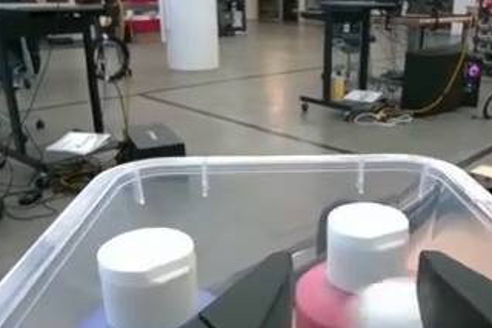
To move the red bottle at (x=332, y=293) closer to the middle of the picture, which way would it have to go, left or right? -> left
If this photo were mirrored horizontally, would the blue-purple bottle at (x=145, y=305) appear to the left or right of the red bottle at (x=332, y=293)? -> right
